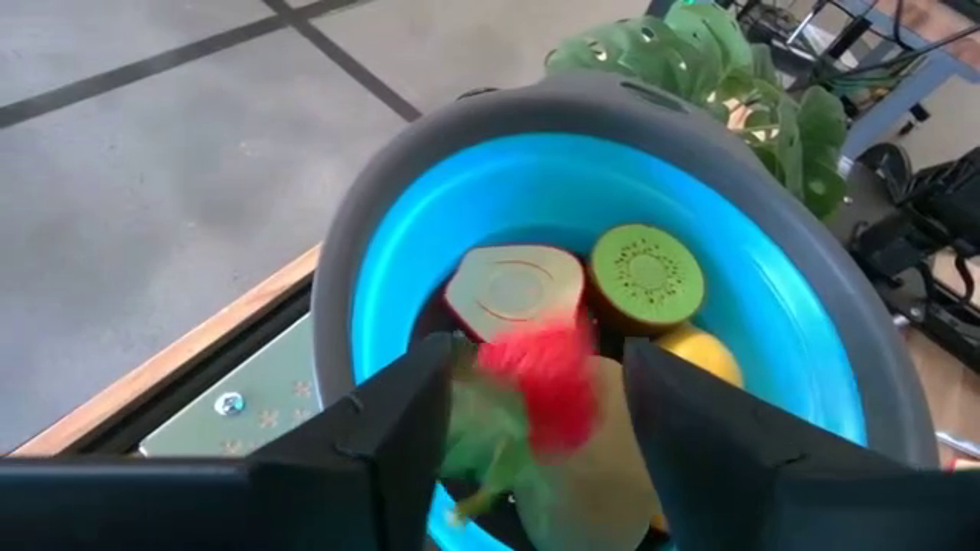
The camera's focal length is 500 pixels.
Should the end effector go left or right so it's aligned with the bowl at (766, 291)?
Right for the bowl at (766, 291).

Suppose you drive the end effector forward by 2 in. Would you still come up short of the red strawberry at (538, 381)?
No

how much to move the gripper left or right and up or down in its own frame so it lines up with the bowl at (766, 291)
Move the gripper 10.6 cm to the right and 2.1 cm down.

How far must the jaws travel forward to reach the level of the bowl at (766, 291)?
Approx. 10.0 cm.

